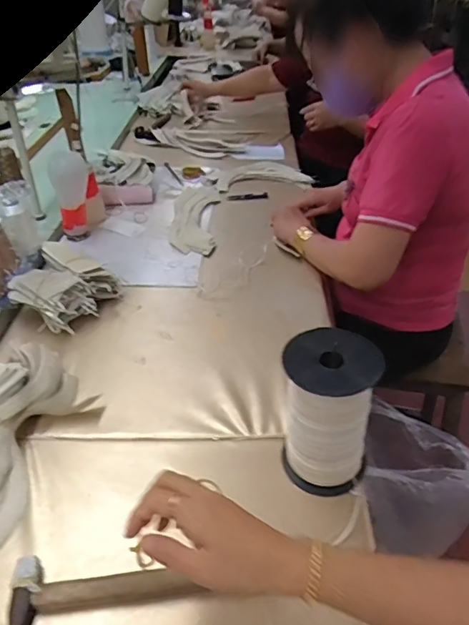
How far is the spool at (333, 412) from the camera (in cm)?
54.2
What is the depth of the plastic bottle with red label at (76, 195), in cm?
102.6
